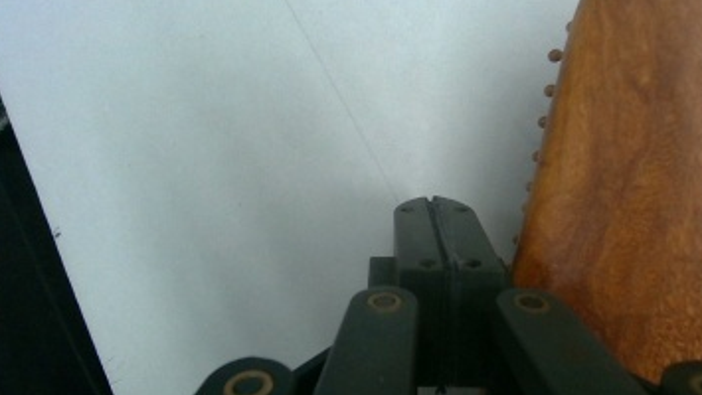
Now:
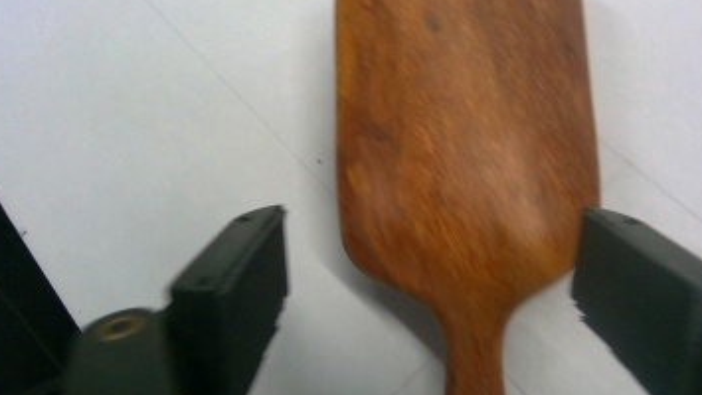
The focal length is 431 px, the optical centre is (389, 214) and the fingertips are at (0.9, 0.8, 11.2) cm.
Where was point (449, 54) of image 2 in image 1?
out of view
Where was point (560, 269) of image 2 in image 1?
out of view
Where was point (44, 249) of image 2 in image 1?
[78, 264]
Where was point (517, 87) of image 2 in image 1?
out of view
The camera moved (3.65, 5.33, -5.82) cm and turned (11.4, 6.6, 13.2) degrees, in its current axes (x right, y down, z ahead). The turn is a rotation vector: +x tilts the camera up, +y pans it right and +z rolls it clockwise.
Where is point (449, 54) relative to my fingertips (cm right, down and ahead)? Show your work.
Match in image 1: out of view, so can't triangulate
Estimated depth: about 13.2 cm
Right of the camera = (x - centre x) * depth / focal length = (449 - 389) * 13.2 / 431 = 1.8 cm
Down from the camera = (y - centre y) * depth / focal length = (54 - 214) * 13.2 / 431 = -4.9 cm
From the fingertips = (right, down, depth) - fingertips = (1.8, -4.9, 13.2) - (0.9, 0.8, 11.2) = (0.9, -5.7, 2.0) cm
Would the fingertips close on that exact spot? no
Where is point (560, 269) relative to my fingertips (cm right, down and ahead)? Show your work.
Match in image 1: out of view, so can't triangulate
Estimated depth: about 12.3 cm
Right of the camera = (x - centre x) * depth / focal length = (560 - 389) * 12.3 / 431 = 4.9 cm
Down from the camera = (y - centre y) * depth / focal length = (269 - 214) * 12.3 / 431 = 1.6 cm
From the fingertips = (right, down, depth) - fingertips = (4.9, 1.6, 12.3) - (0.9, 0.8, 11.2) = (4.0, 0.8, 1.1) cm
Would the fingertips close on that exact spot? maybe
